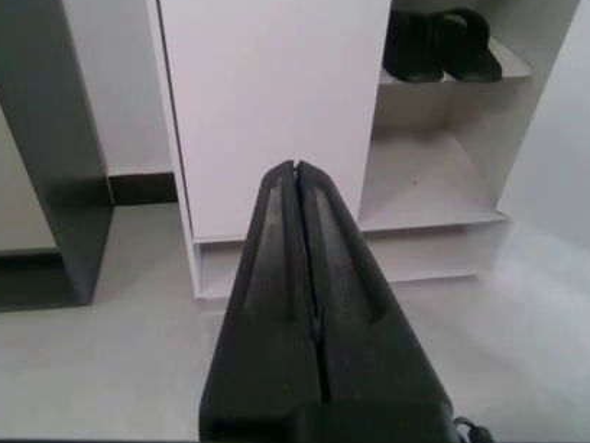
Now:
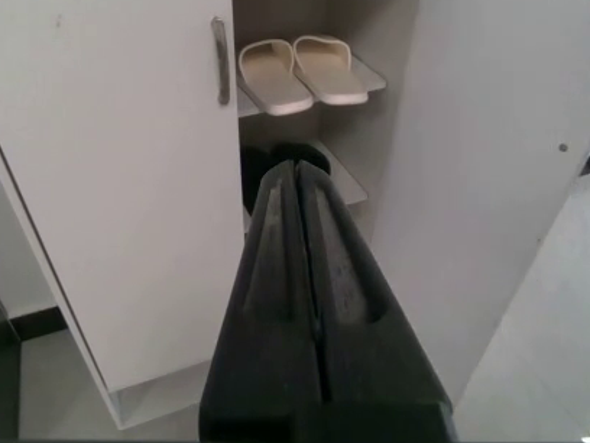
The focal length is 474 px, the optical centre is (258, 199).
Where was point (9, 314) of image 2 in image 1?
[109, 171]
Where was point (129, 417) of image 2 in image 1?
[207, 286]
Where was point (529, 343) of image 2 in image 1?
out of view
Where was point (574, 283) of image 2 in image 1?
out of view
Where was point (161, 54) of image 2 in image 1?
out of view
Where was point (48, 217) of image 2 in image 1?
out of view
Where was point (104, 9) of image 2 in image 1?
out of view
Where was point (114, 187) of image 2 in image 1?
out of view
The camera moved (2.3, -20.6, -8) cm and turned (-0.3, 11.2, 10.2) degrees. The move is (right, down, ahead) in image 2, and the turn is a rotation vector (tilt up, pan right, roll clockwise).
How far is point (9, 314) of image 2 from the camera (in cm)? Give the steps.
Same point in image 1: (109, 171)
Lens distortion: small
With the camera's turn undone = (109, 171) rotated by (0.3, -11.2, -10.2) degrees = (-4, 204)
Parallax in y = 204 - 314 = -110 px
Pixels from centre = 204 - 199 = 5 px
Depth = (focal length × move down - pixels from centre × move ahead) / parallax = (474 × (-20.6) - 5 × (-8)) / (-110) = (-9764.4 - (-40)) / (-110) = -9724.4 / (-110) = 88.4 cm
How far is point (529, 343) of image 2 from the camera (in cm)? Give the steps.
Same point in image 1: out of view, so can't triangulate
Depth by eye ≈ 92.8 cm
